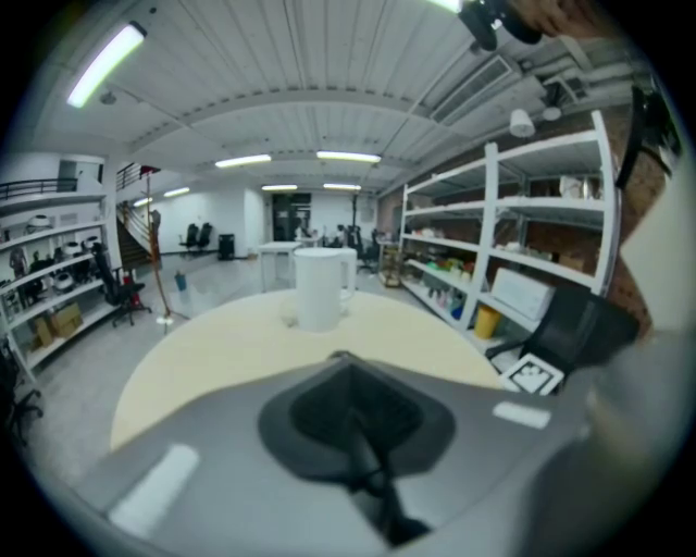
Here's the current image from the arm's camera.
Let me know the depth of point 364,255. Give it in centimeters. 371.0 cm
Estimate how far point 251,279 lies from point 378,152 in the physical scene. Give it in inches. 144.7 in
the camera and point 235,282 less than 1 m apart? no
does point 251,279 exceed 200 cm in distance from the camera yes
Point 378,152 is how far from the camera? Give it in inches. 115.5 in
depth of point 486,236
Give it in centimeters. 114.0 cm
